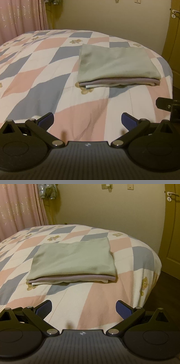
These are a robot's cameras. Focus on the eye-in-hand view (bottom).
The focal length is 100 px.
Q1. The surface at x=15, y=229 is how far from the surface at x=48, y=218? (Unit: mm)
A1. 715

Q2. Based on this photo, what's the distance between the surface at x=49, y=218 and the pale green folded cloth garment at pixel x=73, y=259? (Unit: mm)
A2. 1997

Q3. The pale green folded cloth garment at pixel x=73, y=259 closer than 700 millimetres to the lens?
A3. yes

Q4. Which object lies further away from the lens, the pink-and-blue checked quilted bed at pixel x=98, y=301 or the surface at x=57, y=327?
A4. pink-and-blue checked quilted bed at pixel x=98, y=301

